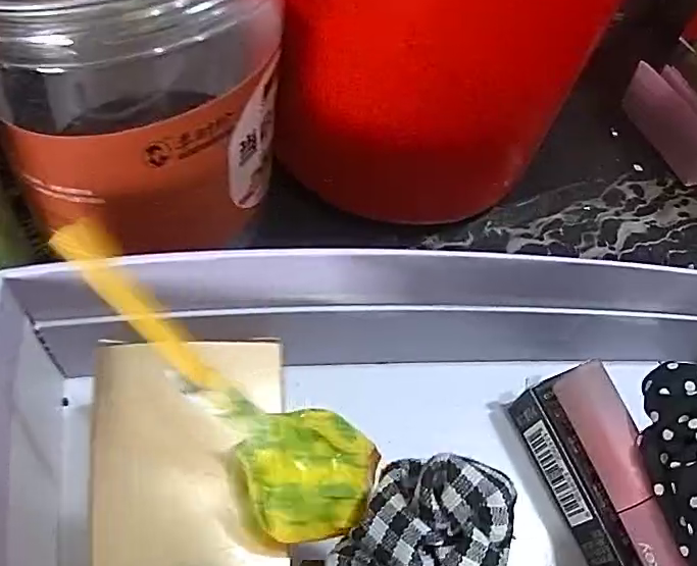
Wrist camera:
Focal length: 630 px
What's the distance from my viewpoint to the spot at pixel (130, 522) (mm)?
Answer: 117 millimeters, roughly.
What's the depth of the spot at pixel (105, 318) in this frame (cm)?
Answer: I'd estimate 14.3 centimeters.
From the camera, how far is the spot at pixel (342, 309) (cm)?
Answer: 15.5 centimeters.
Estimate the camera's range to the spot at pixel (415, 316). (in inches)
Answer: About 6.4 inches.
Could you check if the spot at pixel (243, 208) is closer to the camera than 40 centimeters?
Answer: Yes.
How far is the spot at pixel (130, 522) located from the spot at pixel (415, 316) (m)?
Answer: Estimated: 0.087 meters.
